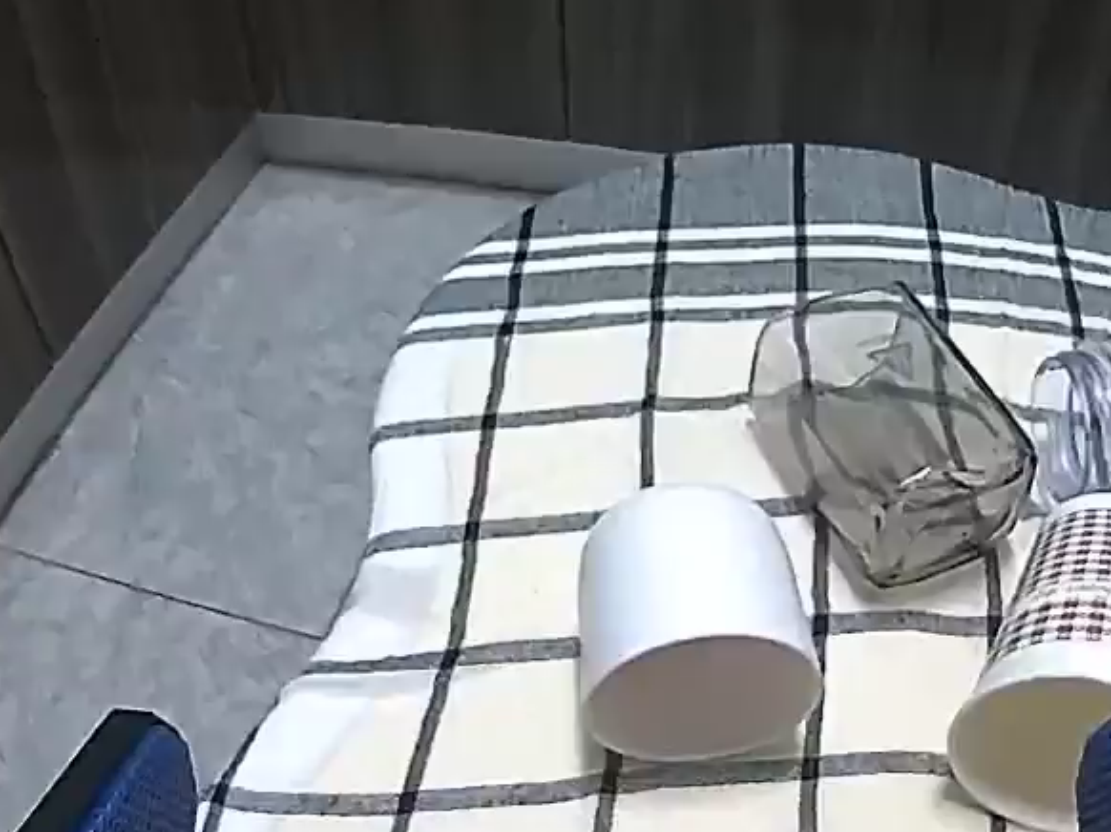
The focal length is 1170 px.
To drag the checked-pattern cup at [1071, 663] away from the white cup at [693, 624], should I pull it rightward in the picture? yes
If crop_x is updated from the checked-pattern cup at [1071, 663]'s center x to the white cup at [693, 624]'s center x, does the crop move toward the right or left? left
